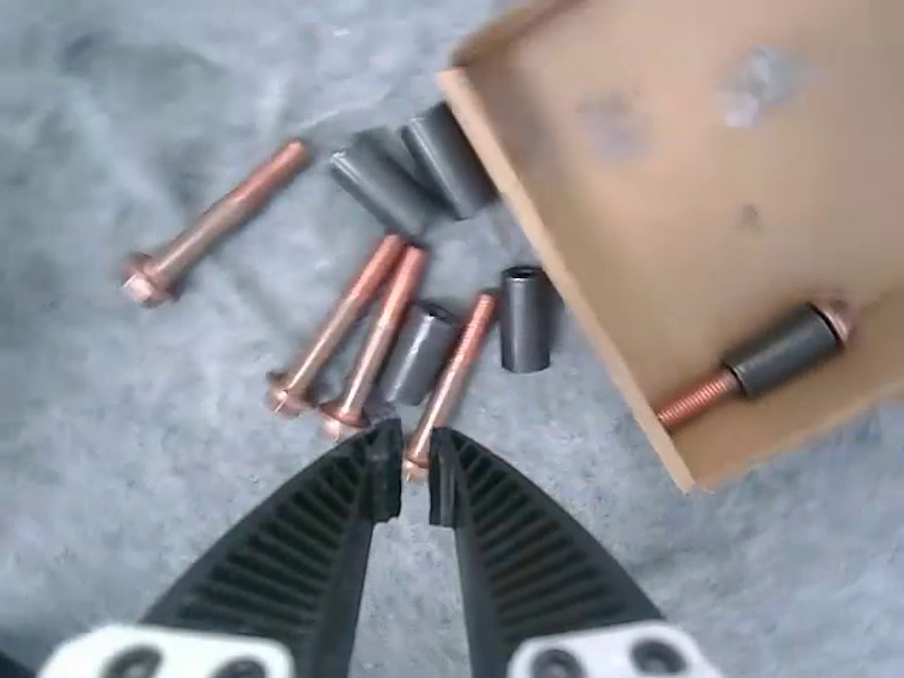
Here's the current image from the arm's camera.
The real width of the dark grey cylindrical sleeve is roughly 0.021 m.
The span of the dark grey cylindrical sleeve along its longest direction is 0.039 m.
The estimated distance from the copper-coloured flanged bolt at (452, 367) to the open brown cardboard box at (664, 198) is 0.097 m.
